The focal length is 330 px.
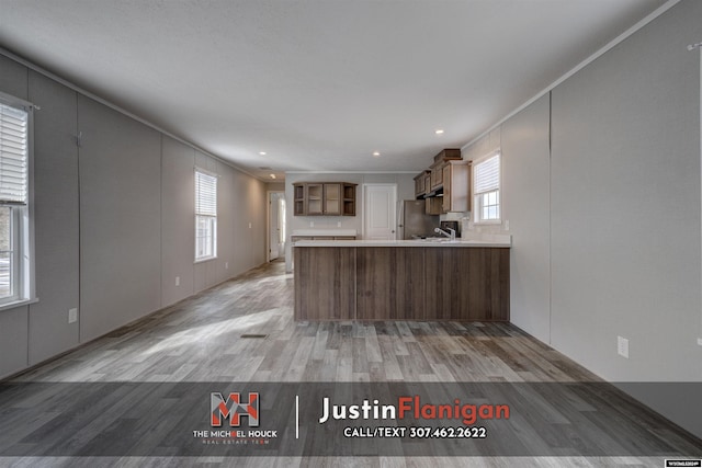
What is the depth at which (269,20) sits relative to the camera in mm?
2043

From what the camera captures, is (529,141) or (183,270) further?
(183,270)

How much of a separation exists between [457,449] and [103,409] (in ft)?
6.90

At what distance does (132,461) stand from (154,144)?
3788mm

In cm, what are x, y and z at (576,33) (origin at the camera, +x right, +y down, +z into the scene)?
(151, -134, 220)

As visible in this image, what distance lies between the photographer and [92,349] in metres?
3.01

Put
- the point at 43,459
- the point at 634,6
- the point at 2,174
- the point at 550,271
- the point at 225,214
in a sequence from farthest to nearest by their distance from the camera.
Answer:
1. the point at 225,214
2. the point at 550,271
3. the point at 2,174
4. the point at 634,6
5. the point at 43,459

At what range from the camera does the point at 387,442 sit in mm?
1735

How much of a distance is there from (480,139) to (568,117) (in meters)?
1.86

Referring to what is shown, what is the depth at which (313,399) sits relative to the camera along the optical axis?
2.14m

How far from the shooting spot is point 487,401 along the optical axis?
6.94ft

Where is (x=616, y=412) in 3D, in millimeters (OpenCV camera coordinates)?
(1626, 1093, 2004)

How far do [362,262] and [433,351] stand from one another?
1416mm

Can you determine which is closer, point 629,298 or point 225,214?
point 629,298

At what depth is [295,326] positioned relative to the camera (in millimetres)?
3793

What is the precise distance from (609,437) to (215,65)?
3569 mm

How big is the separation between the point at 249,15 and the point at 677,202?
2737 mm

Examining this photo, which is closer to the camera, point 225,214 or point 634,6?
point 634,6

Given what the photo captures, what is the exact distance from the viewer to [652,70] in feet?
6.66

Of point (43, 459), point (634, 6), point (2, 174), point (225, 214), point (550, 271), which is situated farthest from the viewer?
point (225, 214)

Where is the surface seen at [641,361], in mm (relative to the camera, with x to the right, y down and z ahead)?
(1875, 822, 2119)

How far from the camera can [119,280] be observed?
3.60 m

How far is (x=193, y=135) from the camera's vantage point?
4625mm
